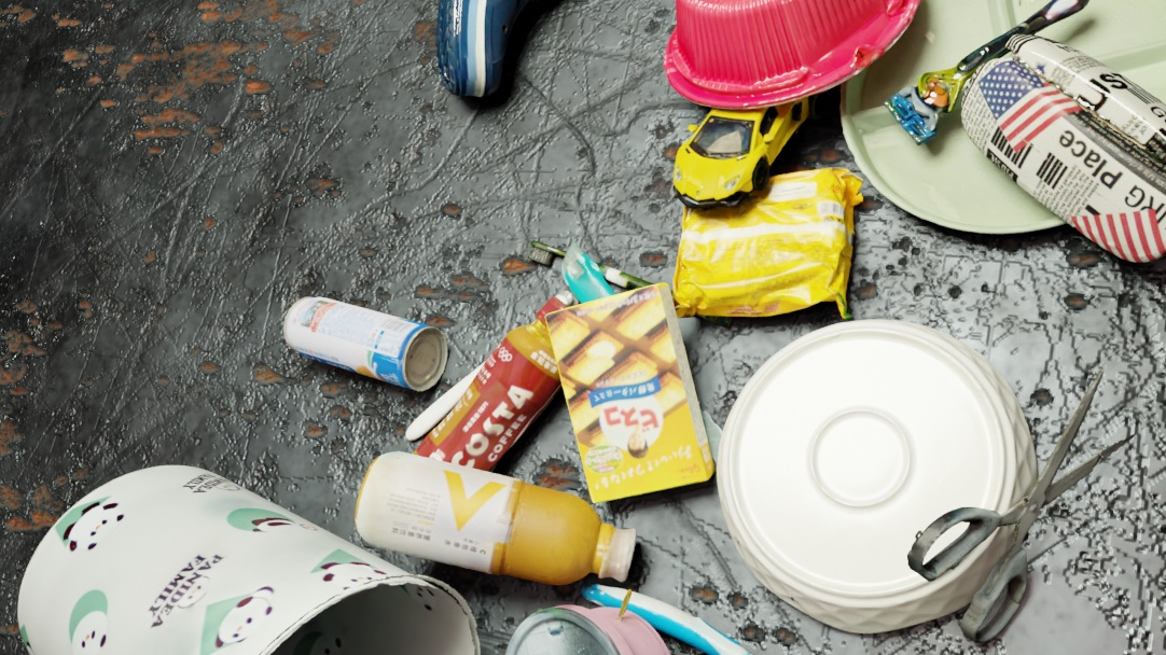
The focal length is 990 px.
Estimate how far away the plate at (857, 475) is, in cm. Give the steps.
Edges: (716, 475), (1037, 475)
Physical size ≈ 20.5 cm
Size in the image = 1037 - 716 = 321 px
Depth = focal length × physical size / size in the image = 990 × 20.5 / 321 = 63.2 cm
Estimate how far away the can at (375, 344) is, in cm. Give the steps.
Edges: (284, 317), (445, 365)
Physical size ≈ 13.8 cm
Size in the image = √((445 - 284)² + (365 - 317)²) = 168 px
Depth = focal length × physical size / size in the image = 990 × 13.8 / 168 = 81.3 cm
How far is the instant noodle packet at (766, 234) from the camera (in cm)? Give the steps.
Edges: (678, 245), (853, 245)
Physical size ≈ 12.3 cm
Size in the image = 853 - 678 = 175 px
Depth = focal length × physical size / size in the image = 990 × 12.3 / 175 = 69.6 cm
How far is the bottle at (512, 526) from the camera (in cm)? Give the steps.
Edges: (357, 494), (633, 558)
Physical size ≈ 19.6 cm
Size in the image = √((633 - 357)² + (558 - 494)²) = 283 px
Depth = focal length × physical size / size in the image = 990 × 19.6 / 283 = 68.6 cm
